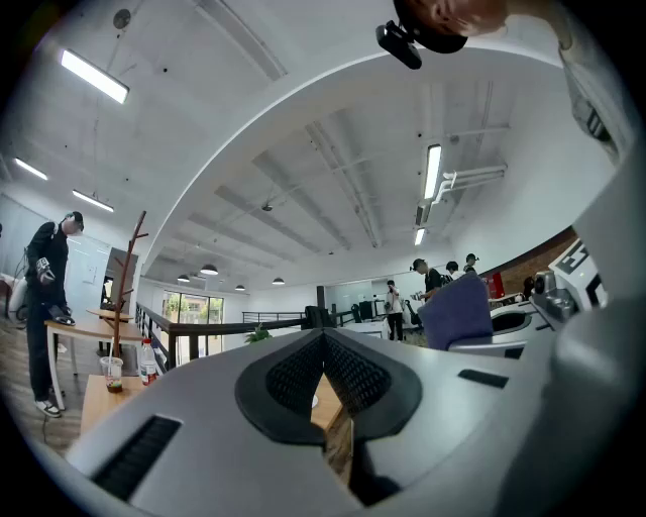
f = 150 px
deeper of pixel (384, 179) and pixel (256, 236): Pixel (256, 236).
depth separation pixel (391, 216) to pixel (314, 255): 2.33 metres.
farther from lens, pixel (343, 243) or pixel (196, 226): Pixel (343, 243).
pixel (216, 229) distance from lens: 3.84 metres.
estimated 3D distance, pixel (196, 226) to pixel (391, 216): 5.61 metres.
